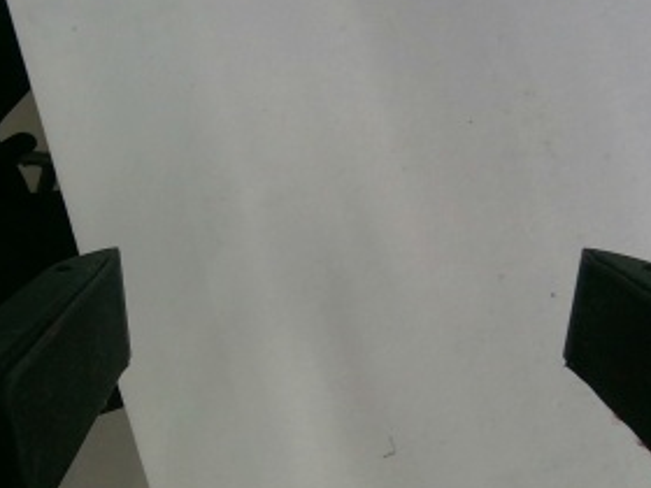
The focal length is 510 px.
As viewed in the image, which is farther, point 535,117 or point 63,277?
point 535,117

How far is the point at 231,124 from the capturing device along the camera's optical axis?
0.701ft

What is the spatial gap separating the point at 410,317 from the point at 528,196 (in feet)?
0.225

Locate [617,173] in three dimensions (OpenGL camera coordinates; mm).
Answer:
(117, 29, -208)

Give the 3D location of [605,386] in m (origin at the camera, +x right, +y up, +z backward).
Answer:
(0.049, -0.025, -0.091)

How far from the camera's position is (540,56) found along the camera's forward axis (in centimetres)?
21.2

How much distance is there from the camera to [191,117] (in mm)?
214

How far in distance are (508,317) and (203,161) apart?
14.1 cm

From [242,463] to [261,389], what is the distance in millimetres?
31

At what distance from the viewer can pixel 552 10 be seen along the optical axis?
8.37 inches

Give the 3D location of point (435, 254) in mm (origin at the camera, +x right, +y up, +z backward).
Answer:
(44, -4, -208)

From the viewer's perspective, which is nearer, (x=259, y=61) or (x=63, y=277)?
(x=63, y=277)

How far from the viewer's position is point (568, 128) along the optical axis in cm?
21.0

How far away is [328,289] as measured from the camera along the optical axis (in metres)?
0.208

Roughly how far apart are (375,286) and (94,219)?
12.3 centimetres

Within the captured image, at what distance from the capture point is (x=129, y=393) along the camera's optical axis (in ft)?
0.682

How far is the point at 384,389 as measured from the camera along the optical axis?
0.206 metres

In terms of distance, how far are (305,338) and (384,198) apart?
66 millimetres

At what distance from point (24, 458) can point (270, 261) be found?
150 millimetres

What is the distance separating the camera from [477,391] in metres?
0.205
